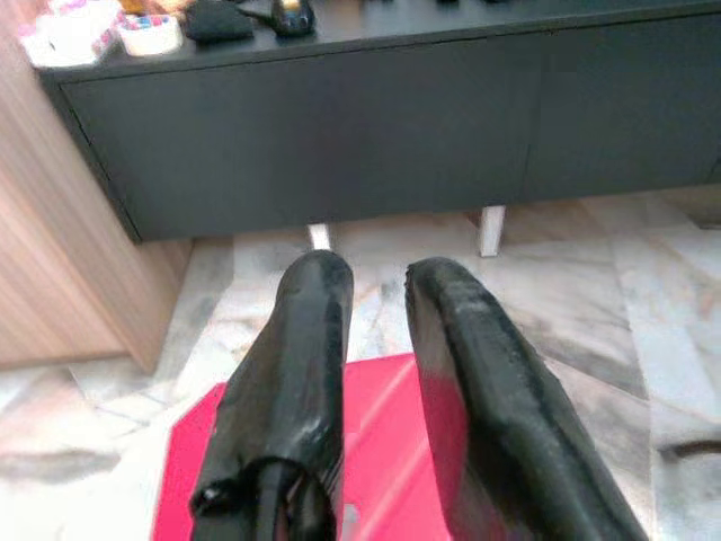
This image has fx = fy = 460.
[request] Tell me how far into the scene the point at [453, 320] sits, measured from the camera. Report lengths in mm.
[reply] 69
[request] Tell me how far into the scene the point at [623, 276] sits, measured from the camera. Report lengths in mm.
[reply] 1046
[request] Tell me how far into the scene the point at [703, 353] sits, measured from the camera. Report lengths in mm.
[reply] 894
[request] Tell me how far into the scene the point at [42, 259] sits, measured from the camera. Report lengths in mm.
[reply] 723
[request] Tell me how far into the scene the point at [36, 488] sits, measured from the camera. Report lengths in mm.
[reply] 821
